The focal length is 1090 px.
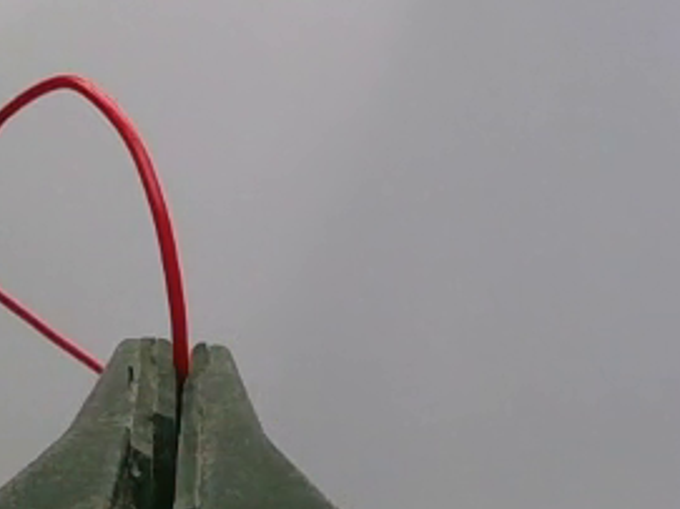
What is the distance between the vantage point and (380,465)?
39.97 inches

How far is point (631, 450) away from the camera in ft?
3.66

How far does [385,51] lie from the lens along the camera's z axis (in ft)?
3.19

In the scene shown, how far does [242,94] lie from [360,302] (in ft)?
0.71

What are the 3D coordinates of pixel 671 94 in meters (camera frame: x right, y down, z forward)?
(0.316, -0.156, 1.085)

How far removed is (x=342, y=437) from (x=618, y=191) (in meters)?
0.36

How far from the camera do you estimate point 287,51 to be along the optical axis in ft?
3.08

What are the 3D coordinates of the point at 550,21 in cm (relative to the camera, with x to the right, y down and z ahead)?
(19.2, -21.7, 103.0)

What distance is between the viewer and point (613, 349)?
109.4 cm

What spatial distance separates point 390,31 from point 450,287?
0.788ft

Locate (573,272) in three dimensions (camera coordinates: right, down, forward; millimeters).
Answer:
(219, 16, 1069)

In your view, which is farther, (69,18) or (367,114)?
(367,114)

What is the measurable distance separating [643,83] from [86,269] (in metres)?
0.56

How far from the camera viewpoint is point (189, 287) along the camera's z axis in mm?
929

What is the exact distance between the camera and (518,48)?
102.1cm

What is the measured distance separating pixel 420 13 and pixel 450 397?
1.160 feet

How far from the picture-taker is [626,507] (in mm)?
1120

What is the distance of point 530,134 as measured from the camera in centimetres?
103.5

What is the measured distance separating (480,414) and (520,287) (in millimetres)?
126
